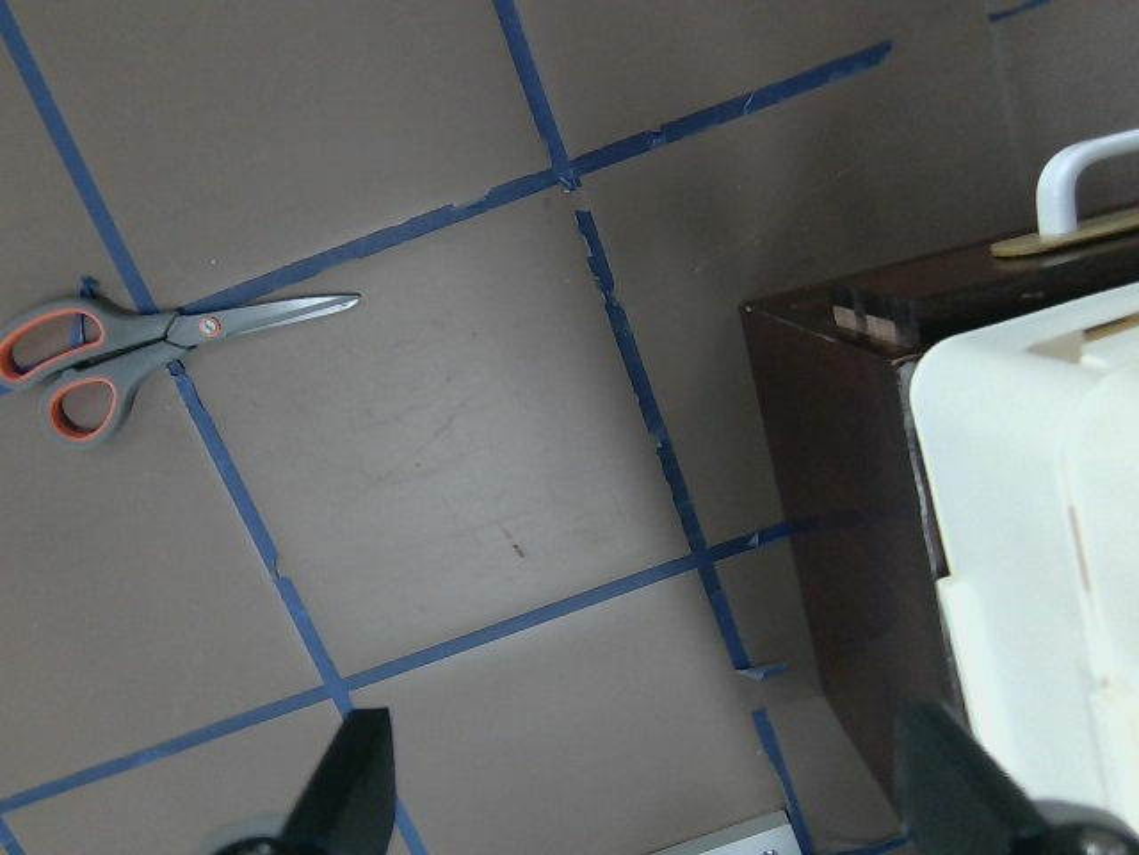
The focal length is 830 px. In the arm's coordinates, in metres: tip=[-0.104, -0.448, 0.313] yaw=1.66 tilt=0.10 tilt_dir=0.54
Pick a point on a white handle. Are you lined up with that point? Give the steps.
White handle: pixel (1058, 218)
Going straight down, the gripper lands at: (574, 418)
Error right in the image ≈ 0.170 m
Error up in the image ≈ 0.100 m
Image right, in the arm's axes = (cos(yaw), sin(yaw)) = (cos(1.66), sin(1.66)) = (-0.089, 0.996)
Image up, in the arm's axes = (-sin(yaw), cos(yaw)) = (-0.996, -0.089)
Move = error right × image right + error up × image up = 0.170 × (-0.089, 0.996) + 0.100 × (-0.996, -0.089) = (-0.115, 0.160) m
New position = tip + move = (-0.104, -0.448) + (-0.115, 0.160) = (-0.219, -0.288) m
Distance to move = √((-0.115)² + 0.160²) = 0.197 m
Lined up (within 0.02 m)? 0.197 ≥ 0.02, so no
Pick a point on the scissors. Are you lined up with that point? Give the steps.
Scissors: pixel (116, 346)
Going straight down, the gripper lands at: (574, 418)
Error right in the image ≈ -0.249 m
Error up in the image ≈ 0.048 m
Image right, in the arm's axes = (cos(yaw), sin(yaw)) = (cos(1.66), sin(1.66)) = (-0.089, 0.996)
Image up, in the arm's axes = (-sin(yaw), cos(yaw)) = (-0.996, -0.089)
Move = error right × image right + error up × image up = -0.249 × (-0.089, 0.996) + 0.048 × (-0.996, -0.089) = (-0.026, -0.252) m
New position = tip + move = (-0.104, -0.448) + (-0.026, -0.252) = (-0.130, -0.700) m
Distance to move = √((-0.026)² + (-0.252)²) = 0.253 m
Lined up (within 0.02 m)? 0.253 ≥ 0.02, so no
